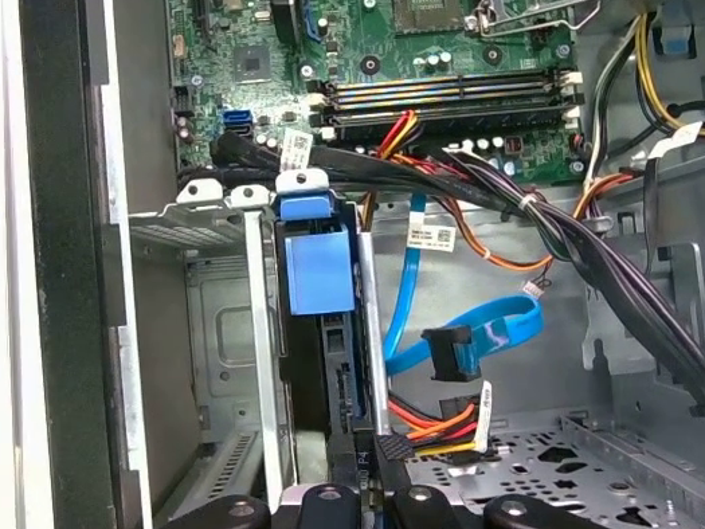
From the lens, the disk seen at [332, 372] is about 18.1 centimeters away.
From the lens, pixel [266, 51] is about 31.8 centimeters away.
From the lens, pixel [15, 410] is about 32.4 centimeters away.
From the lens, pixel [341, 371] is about 18.1 centimeters away.
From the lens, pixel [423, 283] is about 33.7 centimeters away.
